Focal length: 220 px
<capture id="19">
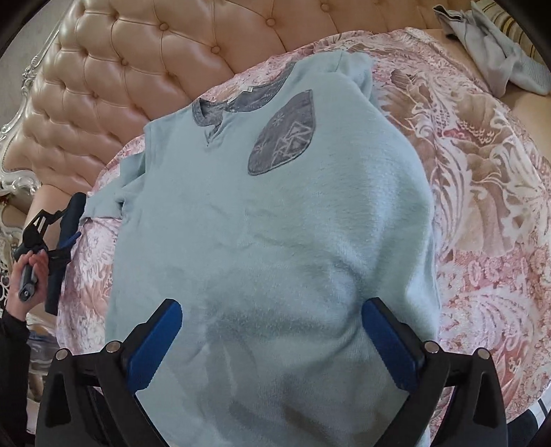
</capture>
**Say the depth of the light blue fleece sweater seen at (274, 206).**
About 135 mm

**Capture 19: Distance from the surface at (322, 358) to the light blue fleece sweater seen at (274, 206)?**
About 92 mm

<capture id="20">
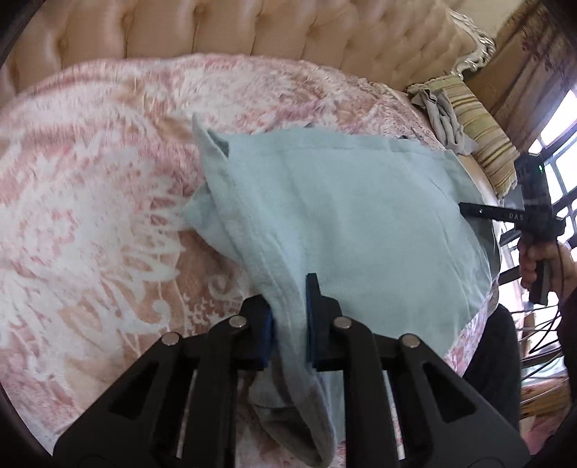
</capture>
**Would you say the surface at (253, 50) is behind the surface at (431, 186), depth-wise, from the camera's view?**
Yes

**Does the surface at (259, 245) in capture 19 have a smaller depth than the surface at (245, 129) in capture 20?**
Yes

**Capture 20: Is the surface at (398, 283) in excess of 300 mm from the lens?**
No

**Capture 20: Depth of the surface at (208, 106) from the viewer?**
About 185 mm

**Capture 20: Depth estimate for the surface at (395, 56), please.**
About 511 mm

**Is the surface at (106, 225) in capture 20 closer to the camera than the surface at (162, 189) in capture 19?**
Yes

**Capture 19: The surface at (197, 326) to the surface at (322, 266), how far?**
About 97 mm

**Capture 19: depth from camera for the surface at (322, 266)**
About 103 mm

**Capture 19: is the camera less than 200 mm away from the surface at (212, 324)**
Yes

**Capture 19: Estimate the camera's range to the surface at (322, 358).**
About 90 mm

